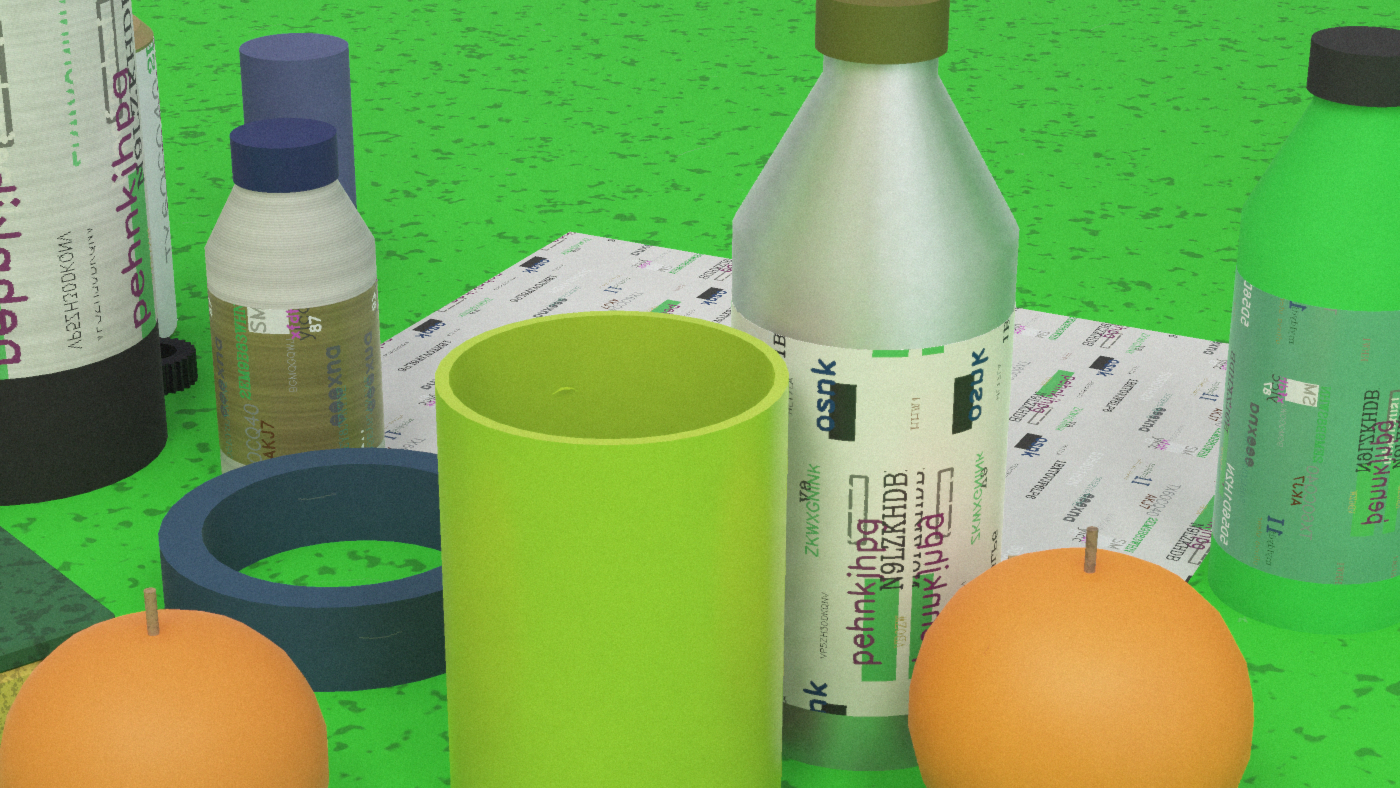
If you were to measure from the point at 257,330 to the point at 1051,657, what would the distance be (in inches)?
10.97

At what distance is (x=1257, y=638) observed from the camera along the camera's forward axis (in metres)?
0.660

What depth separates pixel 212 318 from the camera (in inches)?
28.17

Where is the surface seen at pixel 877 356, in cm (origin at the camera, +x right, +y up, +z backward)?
(4.0, 0.8, -55.6)

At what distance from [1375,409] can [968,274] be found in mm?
143

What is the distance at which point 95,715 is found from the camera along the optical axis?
507mm

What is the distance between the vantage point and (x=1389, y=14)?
1284 mm

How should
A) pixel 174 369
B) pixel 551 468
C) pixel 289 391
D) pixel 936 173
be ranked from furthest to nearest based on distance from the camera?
pixel 174 369 > pixel 289 391 > pixel 936 173 > pixel 551 468

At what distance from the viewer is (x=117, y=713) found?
1.661 feet

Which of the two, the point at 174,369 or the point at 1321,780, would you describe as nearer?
the point at 1321,780

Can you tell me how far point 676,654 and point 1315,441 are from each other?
20.5 cm

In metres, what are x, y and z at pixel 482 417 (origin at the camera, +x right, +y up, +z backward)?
(-0.045, -0.005, -0.517)

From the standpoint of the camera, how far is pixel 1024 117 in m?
1.108

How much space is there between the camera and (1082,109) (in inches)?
44.11

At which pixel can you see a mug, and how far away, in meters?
(613, 553), 0.514 meters

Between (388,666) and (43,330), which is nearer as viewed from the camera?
(388,666)

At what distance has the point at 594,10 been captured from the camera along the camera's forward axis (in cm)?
128.4

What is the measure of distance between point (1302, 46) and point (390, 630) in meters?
0.740
